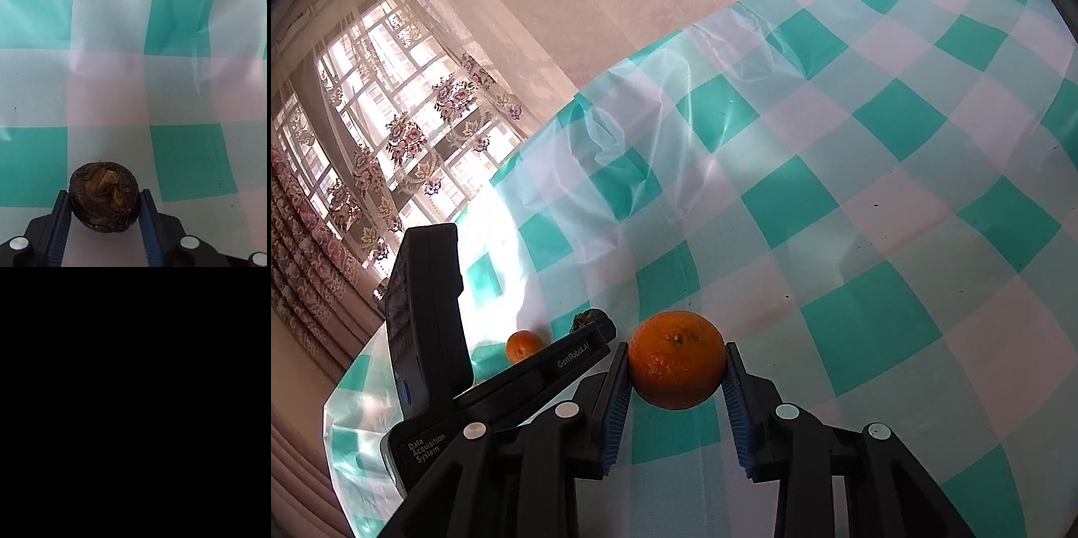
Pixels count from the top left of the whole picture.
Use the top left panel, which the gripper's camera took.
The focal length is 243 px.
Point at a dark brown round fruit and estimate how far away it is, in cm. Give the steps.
Location: (104, 196)
Endpoints: (70, 198), (139, 196)
Size in pixels = sqrt((139 - 70)^2 + (198 - 196)^2) = 69 px
Real size ≈ 3.3 cm
Distance from the camera = focal length * real size / size in pixels = 243 * 3.3 / 69 = 11.6 cm
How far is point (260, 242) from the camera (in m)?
0.118
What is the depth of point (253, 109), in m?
0.171
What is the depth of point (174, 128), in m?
0.167
